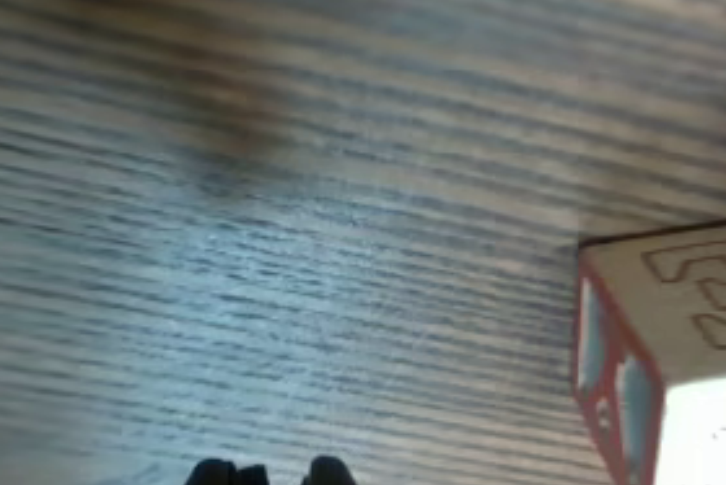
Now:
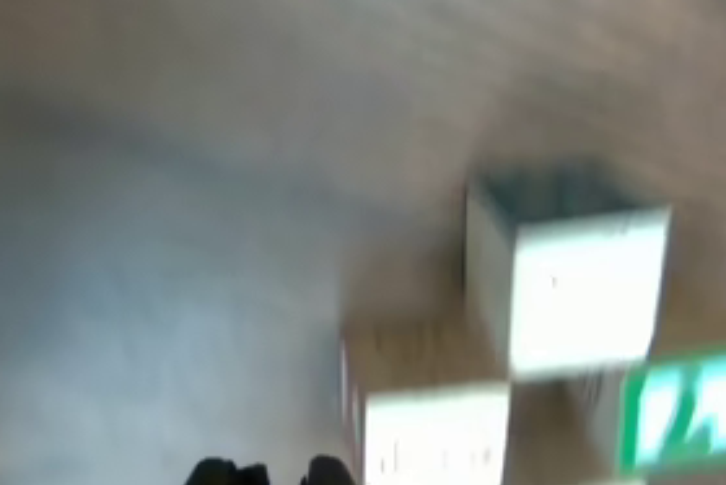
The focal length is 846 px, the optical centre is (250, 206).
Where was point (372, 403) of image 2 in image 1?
[668, 373]
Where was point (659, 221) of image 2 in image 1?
out of view
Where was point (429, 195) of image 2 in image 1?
out of view
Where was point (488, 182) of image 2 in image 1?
out of view
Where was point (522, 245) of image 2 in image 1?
out of view
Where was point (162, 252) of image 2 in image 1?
[284, 151]
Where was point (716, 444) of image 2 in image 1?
out of view
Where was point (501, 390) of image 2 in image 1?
out of view
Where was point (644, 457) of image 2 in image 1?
out of view
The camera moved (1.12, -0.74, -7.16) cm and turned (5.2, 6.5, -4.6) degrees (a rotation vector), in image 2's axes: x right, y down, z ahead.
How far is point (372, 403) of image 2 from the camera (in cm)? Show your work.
In image 1: (668, 373)
Lens distortion: small
Corrected for the turn = (668, 373) rotated by (-5.2, -6.5, 4.6) degrees = (546, 473)
Disparity in x = 546 - 372 = 174 px
Pixels from centre = 546 - 250 = 296 px
Depth = (focal length * move right - pixels from centre * move ahead) / disparity = (846 * 1.12 - 296 * (-7.16)) / 174 = (947.52 - (-2119.36)) / 174 = 3066.88 / 174 = 17.6 cm
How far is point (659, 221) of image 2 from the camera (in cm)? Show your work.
In image 1: out of view, so can't triangulate
Depth by eye ≈ 15.8 cm
